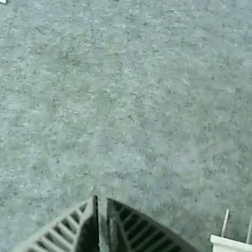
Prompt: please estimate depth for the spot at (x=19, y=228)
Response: 17.6 cm.

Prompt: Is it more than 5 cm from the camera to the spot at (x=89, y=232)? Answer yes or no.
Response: Yes.

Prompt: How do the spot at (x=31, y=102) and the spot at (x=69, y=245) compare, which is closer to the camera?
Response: The spot at (x=69, y=245).

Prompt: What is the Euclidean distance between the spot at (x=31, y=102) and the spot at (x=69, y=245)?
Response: 12.3 cm.

